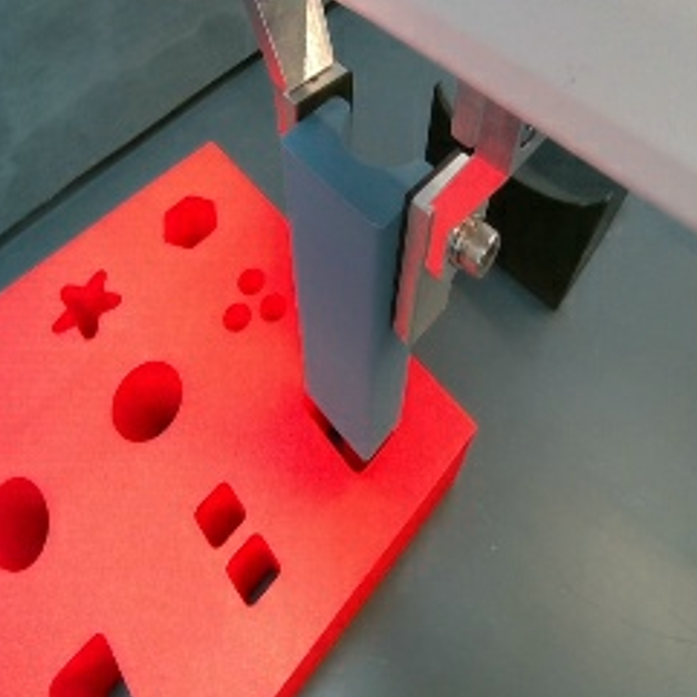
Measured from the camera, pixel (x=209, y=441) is 21.8 centimetres away.
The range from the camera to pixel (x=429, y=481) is 21.0 centimetres.
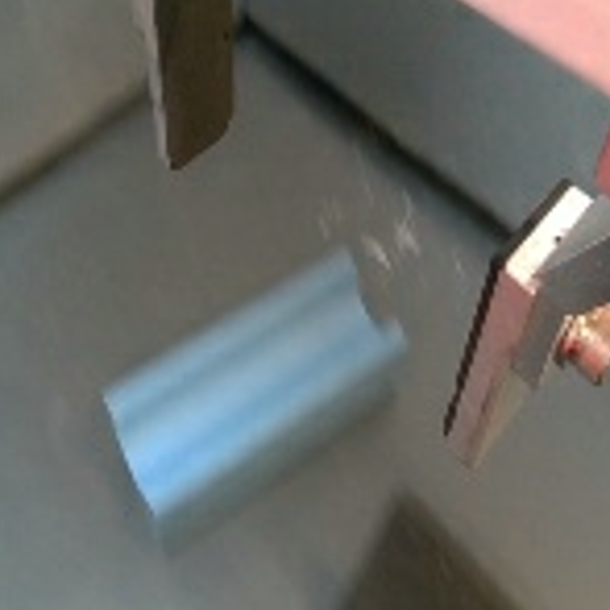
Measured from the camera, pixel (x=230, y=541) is 21.6 centimetres away.
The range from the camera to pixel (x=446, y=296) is 27.5 centimetres.
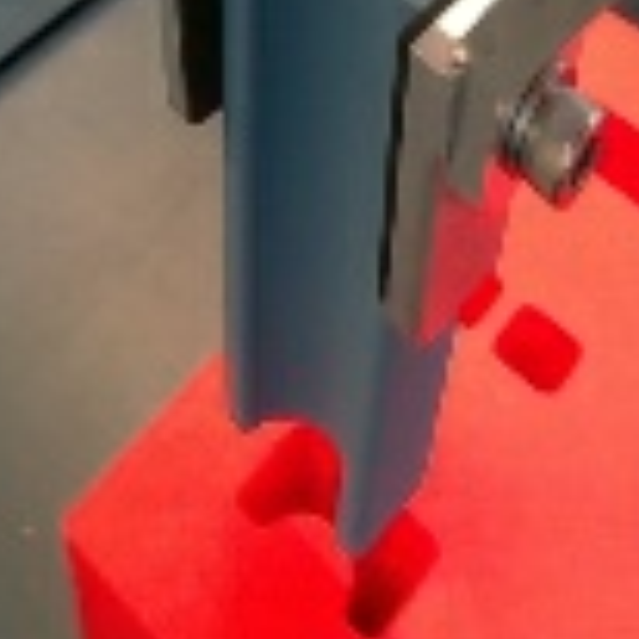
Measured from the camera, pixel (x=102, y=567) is 21.3 centimetres away.
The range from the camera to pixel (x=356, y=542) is 18.8 centimetres.
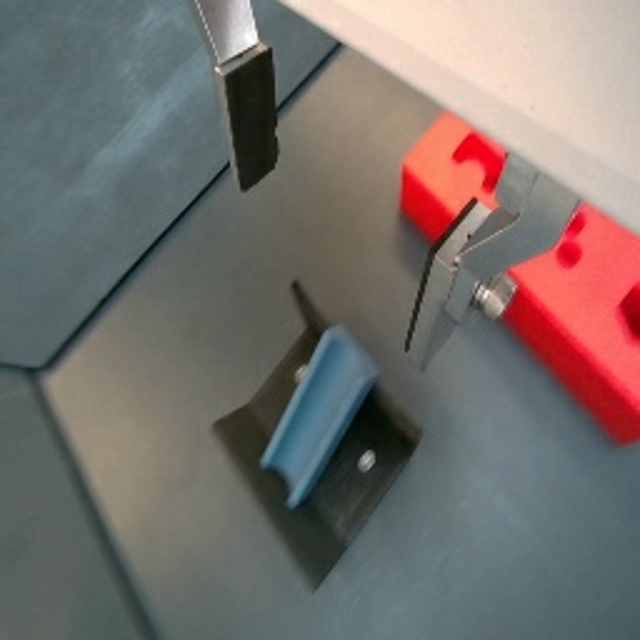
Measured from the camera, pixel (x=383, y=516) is 30.2 centimetres away.
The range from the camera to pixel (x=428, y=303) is 11.4 centimetres.
